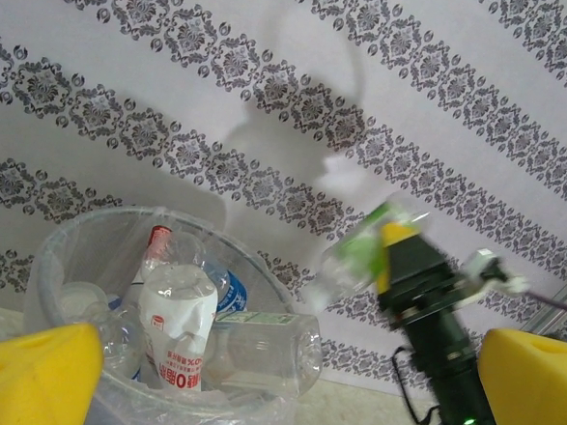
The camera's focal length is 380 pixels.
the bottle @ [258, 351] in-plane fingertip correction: Left: 1.1 in; down: 7.3 in
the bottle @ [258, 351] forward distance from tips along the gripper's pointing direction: 6.7 in
